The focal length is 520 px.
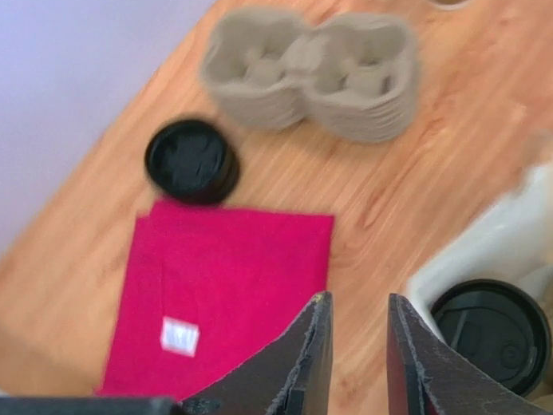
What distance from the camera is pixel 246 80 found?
0.569m

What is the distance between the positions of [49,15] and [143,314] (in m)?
0.312

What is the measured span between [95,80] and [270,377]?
0.615 metres

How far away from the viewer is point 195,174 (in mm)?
572

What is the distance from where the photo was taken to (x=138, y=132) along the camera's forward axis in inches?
26.24

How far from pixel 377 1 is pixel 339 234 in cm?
29.5

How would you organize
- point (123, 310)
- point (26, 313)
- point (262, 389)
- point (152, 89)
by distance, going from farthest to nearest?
point (152, 89)
point (26, 313)
point (123, 310)
point (262, 389)

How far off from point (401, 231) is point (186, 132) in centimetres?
25.3

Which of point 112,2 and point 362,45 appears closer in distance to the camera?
point 362,45

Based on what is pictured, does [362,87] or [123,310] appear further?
[123,310]

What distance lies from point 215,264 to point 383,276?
0.571 feet

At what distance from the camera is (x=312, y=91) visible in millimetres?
491

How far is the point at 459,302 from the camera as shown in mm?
340

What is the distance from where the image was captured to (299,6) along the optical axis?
659 millimetres

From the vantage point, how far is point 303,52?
512 mm

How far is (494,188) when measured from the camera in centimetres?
50.4

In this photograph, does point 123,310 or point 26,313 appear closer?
point 123,310

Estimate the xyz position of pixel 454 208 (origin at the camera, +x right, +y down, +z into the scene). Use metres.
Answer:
(0.181, 0.001, 0.509)

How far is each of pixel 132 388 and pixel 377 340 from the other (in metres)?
0.248

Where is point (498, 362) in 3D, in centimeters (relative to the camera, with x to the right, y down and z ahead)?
(14.7, 10.3, 32.0)

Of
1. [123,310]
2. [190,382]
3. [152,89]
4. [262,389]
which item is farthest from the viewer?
[152,89]

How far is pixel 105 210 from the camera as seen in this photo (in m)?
0.642

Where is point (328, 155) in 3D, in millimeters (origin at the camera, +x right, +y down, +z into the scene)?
(59, -57, 576)
